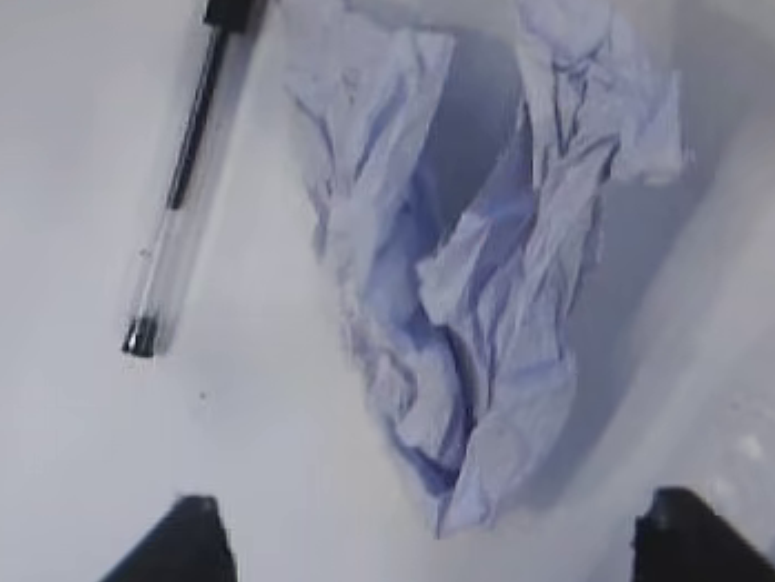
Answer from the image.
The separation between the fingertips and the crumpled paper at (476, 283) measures 108 millimetres.
